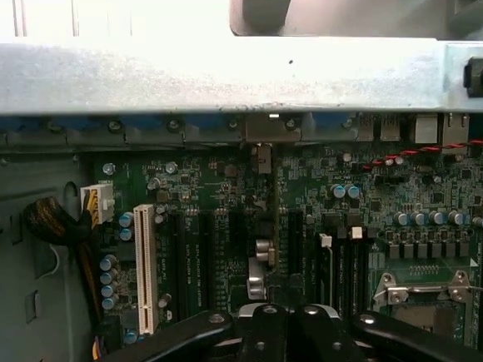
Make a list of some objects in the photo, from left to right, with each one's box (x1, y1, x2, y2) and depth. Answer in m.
1. black cable bundle: [22, 195, 102, 328]; 0.155 m
2. silver cylindrical metal part: [99, 255, 117, 271]; 0.220 m
3. silver cylindrical metal part: [100, 269, 117, 285]; 0.220 m
4. silver cylindrical metal part: [101, 281, 117, 298]; 0.221 m
5. silver cylindrical metal part: [102, 295, 119, 310]; 0.221 m
6. silver cylindrical metal part: [118, 212, 134, 228]; 0.218 m
7. silver cylindrical metal part: [157, 294, 172, 309]; 0.222 m
8. silver cylindrical metal part: [256, 239, 271, 253]; 0.174 m
9. silver cylindrical metal part: [256, 252, 269, 262]; 0.177 m
10. silver cylindrical metal part: [393, 212, 408, 226]; 0.229 m
11. silver cylindrical metal part: [411, 211, 426, 226]; 0.229 m
12. silver cylindrical metal part: [429, 211, 444, 226]; 0.230 m
13. silver cylindrical metal part: [448, 211, 464, 226]; 0.230 m

